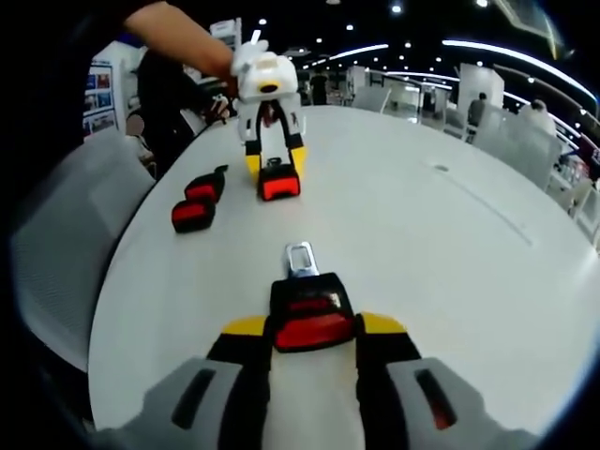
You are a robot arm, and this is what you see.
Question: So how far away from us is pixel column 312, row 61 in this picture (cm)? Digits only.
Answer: 456.0

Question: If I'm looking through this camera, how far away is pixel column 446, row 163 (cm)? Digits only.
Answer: 36.7

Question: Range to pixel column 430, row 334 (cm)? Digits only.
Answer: 10.5

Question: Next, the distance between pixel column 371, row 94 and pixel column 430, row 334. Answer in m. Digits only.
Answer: 1.716

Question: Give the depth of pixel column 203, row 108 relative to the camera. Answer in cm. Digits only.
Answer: 102.2

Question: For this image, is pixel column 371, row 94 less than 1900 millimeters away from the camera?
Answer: Yes.

